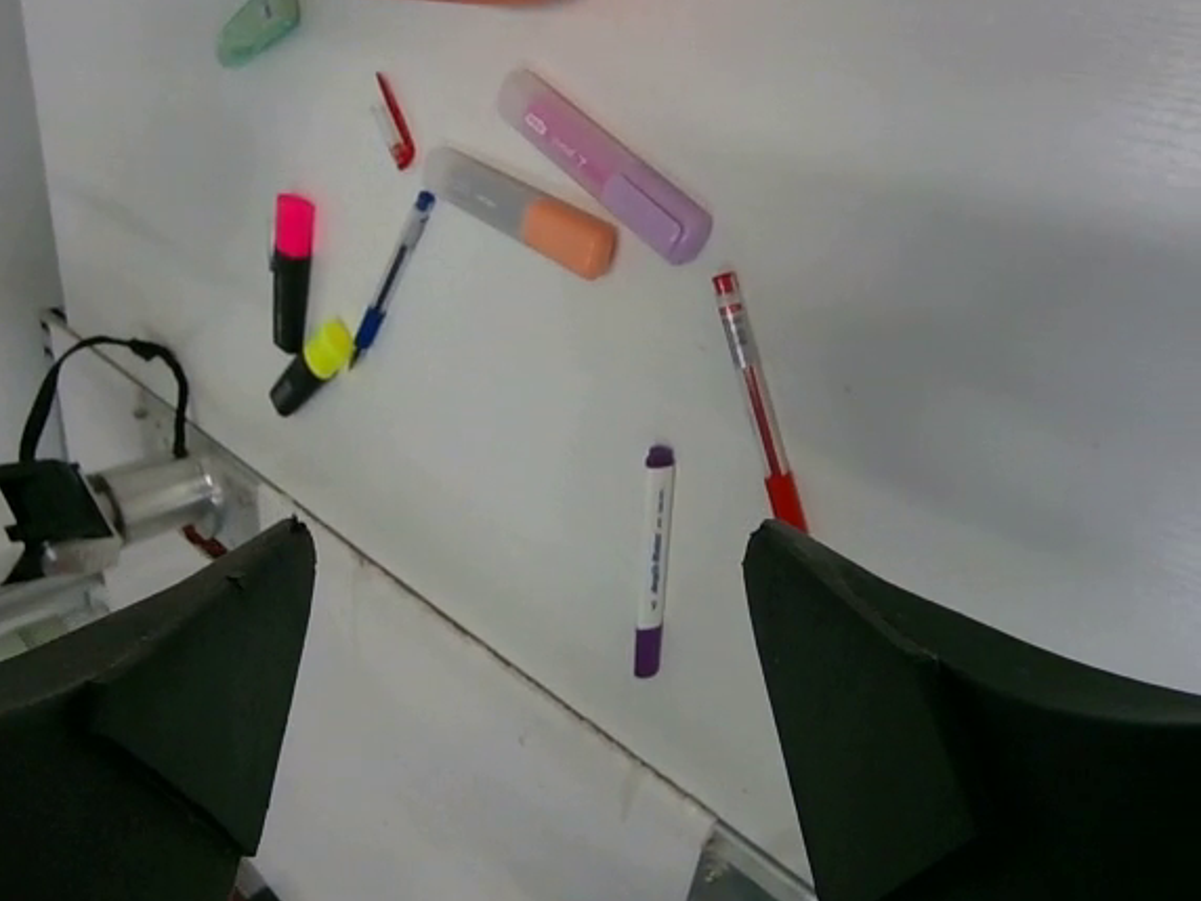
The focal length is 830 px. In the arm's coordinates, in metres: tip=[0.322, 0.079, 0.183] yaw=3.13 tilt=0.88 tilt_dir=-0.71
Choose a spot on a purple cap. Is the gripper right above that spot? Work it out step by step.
Purple cap: at (647, 639)
Where the gripper would land: (919, 340)
Gap right in the picture ≈ -0.105 m
Gap up in the picture ≈ -0.167 m
Picture right, in the arm's axes = (cos(yaw), sin(yaw)) = (cos(3.13), sin(3.13)) = (-1.000, 0.012)
Picture up, in the arm's axes = (-sin(yaw), cos(yaw)) = (-0.012, -1.000)
Move = gap right × picture right + gap up × picture up = -0.105 × (-1.000, 0.012) + (-0.167) × (-0.012, -1.000) = (0.107, 0.166) m
Target = tip + move = (0.322, 0.079) + (0.107, 0.166) = (0.429, 0.245) m
Distance to move = √(0.107² + 0.166²) = 0.197 m
Lined up (within 0.02 m)? 0.197 ≥ 0.02, so no
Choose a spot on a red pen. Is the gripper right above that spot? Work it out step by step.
Red pen: at (784, 492)
Where the gripper would land: (919, 340)
Gap right in the picture ≈ -0.042 m
Gap up in the picture ≈ -0.068 m
Picture right, in the arm's axes = (cos(yaw), sin(yaw)) = (cos(3.13), sin(3.13)) = (-1.000, 0.012)
Picture up, in the arm's axes = (-sin(yaw), cos(yaw)) = (-0.012, -1.000)
Move = gap right × picture right + gap up × picture up = -0.042 × (-1.000, 0.012) + (-0.068) × (-0.012, -1.000) = (0.043, 0.067) m
Target = tip + move = (0.322, 0.079) + (0.043, 0.067) = (0.365, 0.146) m
Distance to move = √(0.043² + 0.067²) = 0.080 m
Lined up (within 0.02 m)? 0.080 ≥ 0.02, so no
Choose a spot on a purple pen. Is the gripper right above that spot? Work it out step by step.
Purple pen: at (662, 458)
Where the gripper would land: (919, 340)
Gap right in the picture ≈ -0.101 m
Gap up in the picture ≈ -0.070 m
Picture right, in the arm's axes = (cos(yaw), sin(yaw)) = (cos(3.13), sin(3.13)) = (-1.000, 0.012)
Picture up, in the arm's axes = (-sin(yaw), cos(yaw)) = (-0.012, -1.000)
Move = gap right × picture right + gap up × picture up = -0.101 × (-1.000, 0.012) + (-0.070) × (-0.012, -1.000) = (0.102, 0.069) m
Target = tip + move = (0.322, 0.079) + (0.102, 0.069) = (0.424, 0.148) m
Distance to move = √(0.102² + 0.069²) = 0.123 m
Lined up (within 0.02 m)? 0.123 ≥ 0.02, so no
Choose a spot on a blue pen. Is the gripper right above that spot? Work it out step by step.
Blue pen: at (414, 227)
Where the gripper would land: (919, 340)
Gap right in the picture ≈ -0.263 m
Gap up in the picture ≈ 0.020 m
Picture right, in the arm's axes = (cos(yaw), sin(yaw)) = (cos(3.13), sin(3.13)) = (-1.000, 0.012)
Picture up, in the arm's axes = (-sin(yaw), cos(yaw)) = (-0.012, -1.000)
Move = gap right × picture right + gap up × picture up = -0.263 × (-1.000, 0.012) + 0.020 × (-0.012, -1.000) = (0.263, -0.023) m
Target = tip + move = (0.322, 0.079) + (0.263, -0.023) = (0.585, 0.056) m
Distance to move = √(0.263² + (-0.023)²) = 0.264 m
Lined up (within 0.02 m)? 0.264 ≥ 0.02, so no
